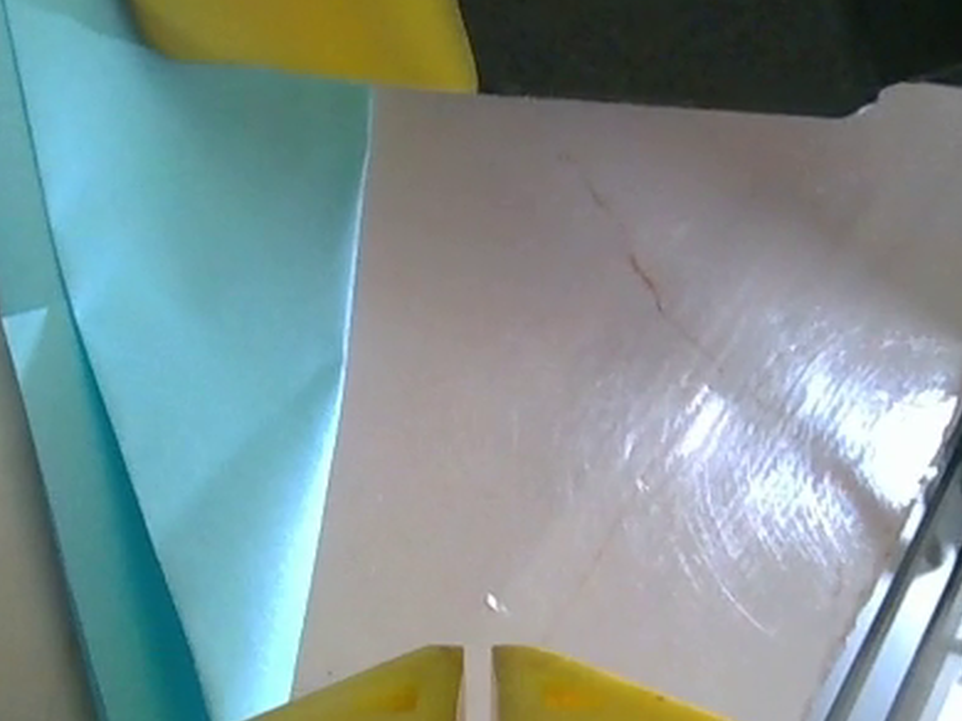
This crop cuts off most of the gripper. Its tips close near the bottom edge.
can u tell if the light-blue paper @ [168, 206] is left or right of gripper
=> Left, as far as I can tell.
How far in the gripper's pointing direction does the light-blue paper lie beyond the fingertips?
=> Approx. 31mm.
Up-down offset from the TCP line to the light-blue paper, per the wrist camera?
=> Offset is 39mm up.
